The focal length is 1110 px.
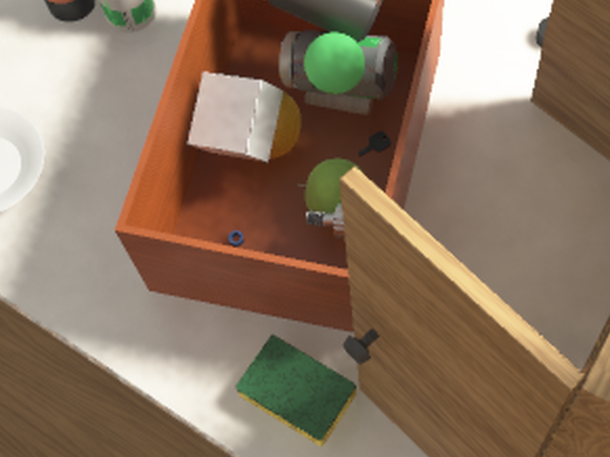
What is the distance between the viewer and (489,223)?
1280 mm

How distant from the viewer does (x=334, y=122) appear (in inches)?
52.96

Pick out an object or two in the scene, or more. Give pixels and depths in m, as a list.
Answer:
- box (235, 116): 1.216 m

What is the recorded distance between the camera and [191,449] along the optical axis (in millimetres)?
1855

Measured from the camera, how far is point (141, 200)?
3.810ft

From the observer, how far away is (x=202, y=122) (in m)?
1.23

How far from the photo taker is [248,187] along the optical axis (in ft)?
4.32

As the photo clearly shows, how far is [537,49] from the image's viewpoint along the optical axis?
1371 millimetres

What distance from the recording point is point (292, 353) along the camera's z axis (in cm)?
119.9
